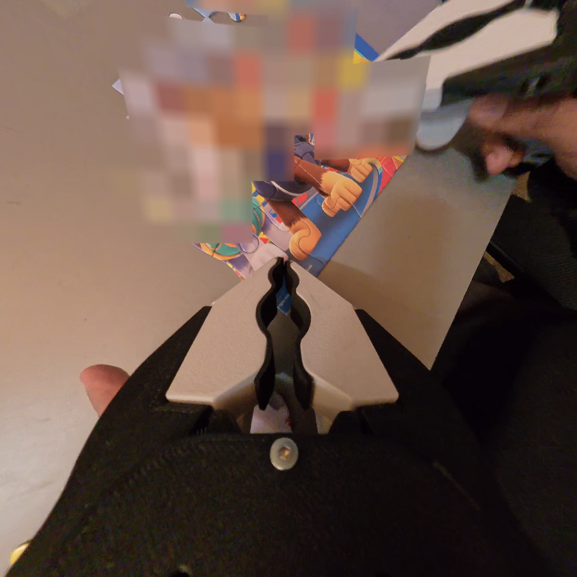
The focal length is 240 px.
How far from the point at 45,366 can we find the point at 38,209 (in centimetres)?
8.5

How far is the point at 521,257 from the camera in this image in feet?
0.88

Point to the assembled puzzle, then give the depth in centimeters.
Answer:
(331, 215), 16.9 centimeters

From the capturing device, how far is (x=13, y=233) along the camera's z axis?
129mm

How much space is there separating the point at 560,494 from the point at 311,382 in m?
0.17

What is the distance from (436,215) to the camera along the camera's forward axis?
18.8 centimetres

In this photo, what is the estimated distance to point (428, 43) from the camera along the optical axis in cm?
13.7

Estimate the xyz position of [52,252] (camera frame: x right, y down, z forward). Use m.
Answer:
(-0.128, -0.019, 0.131)

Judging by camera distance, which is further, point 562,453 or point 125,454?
point 562,453

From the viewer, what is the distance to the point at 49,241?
0.13 m

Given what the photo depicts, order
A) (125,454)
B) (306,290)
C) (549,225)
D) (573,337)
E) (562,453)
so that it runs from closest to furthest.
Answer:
(125,454) → (306,290) → (562,453) → (573,337) → (549,225)

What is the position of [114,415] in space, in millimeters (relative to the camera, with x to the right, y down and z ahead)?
(-43, 32, 60)

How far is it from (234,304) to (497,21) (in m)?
0.18

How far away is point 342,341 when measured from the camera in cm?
8.2

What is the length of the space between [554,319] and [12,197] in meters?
0.38

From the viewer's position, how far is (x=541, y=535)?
0.12 meters

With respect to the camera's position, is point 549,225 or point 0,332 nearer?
point 0,332

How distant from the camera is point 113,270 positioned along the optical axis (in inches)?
5.36
